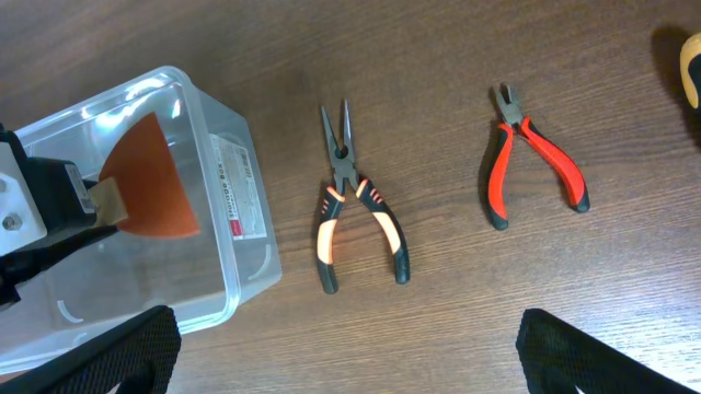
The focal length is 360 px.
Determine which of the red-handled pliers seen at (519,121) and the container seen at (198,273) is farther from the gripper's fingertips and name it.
the container
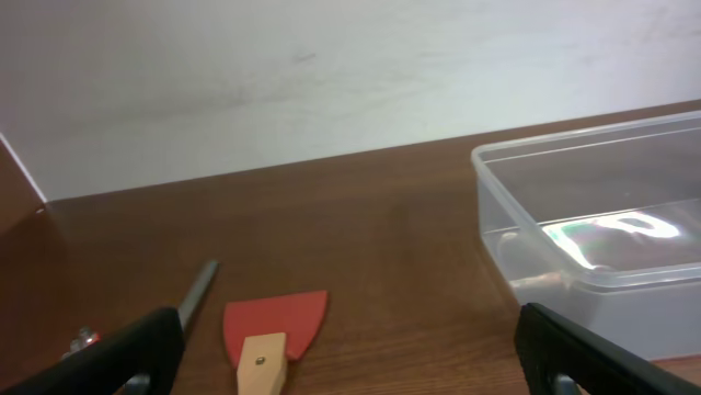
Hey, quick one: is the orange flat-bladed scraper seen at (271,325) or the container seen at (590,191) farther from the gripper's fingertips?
the container
